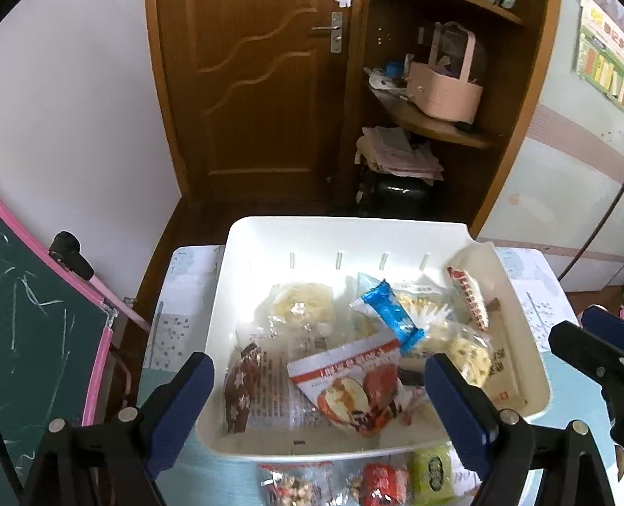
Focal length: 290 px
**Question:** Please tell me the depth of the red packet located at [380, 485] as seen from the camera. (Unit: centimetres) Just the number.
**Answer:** 17.5

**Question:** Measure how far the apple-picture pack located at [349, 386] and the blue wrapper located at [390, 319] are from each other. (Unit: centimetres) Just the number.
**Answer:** 9.1

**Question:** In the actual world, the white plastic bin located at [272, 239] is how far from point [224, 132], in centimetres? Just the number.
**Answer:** 114.2

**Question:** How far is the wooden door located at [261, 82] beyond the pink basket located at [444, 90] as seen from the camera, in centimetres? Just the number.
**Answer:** 41.1

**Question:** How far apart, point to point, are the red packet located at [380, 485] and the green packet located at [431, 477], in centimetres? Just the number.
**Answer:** 5.9

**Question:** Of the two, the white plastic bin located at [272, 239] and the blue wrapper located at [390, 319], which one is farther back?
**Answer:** white plastic bin

